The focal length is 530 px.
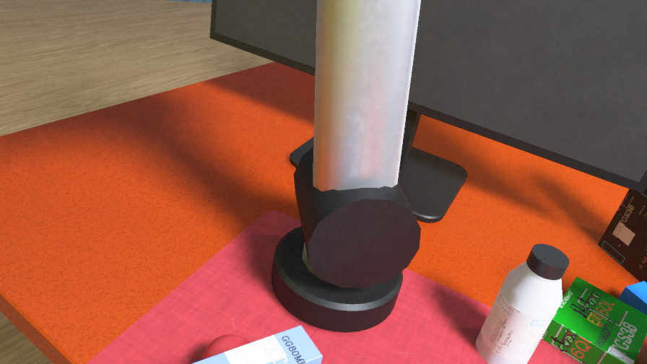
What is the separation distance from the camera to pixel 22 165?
605mm

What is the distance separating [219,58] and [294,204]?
7.241 feet

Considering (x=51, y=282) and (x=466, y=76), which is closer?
(x=51, y=282)

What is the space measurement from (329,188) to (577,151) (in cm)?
33.8

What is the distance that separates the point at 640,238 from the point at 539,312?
0.272 m

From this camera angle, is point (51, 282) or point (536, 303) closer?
point (536, 303)

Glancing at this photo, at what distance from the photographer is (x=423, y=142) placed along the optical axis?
83.9 cm

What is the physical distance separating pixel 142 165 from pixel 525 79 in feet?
1.520

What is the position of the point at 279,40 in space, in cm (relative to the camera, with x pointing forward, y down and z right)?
(72.7, -19.4, -6.0)

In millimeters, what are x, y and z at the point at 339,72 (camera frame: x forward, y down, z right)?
(372, -77, 11)

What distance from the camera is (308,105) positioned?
2.896 feet

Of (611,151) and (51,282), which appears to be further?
(611,151)

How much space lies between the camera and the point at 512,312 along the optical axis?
1.450 ft

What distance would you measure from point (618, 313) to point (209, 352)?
0.397 metres

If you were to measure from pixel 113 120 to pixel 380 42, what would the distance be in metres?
0.497

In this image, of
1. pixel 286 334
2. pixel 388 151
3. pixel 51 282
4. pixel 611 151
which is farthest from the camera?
pixel 611 151

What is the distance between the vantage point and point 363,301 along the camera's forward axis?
46.4 cm

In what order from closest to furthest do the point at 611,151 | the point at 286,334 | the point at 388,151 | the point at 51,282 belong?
the point at 286,334 < the point at 388,151 < the point at 51,282 < the point at 611,151

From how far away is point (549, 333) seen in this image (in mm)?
505

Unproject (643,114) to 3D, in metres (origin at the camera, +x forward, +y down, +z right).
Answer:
(0.559, -0.071, 0.339)

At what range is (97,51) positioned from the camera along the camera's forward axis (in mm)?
2491

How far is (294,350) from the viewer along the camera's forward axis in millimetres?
354

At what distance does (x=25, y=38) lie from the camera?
8.115ft
